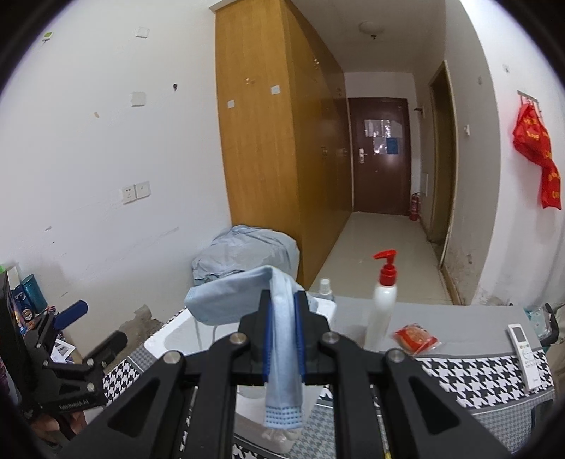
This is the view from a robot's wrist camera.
Question: Calculate the distance from pixel (384, 98) to pixel (296, 260). (Unit: feet)
Answer: Just about 10.5 feet.

Question: Now determine: pixel (284, 87) or pixel (329, 270), which is farther from the camera?
Answer: Pixel (329, 270) sits farther back.

Question: Tell me how far into the scene pixel (250, 170) sits, measured from the camera. (Unit: feet)
Answer: It's about 4.8 feet away.

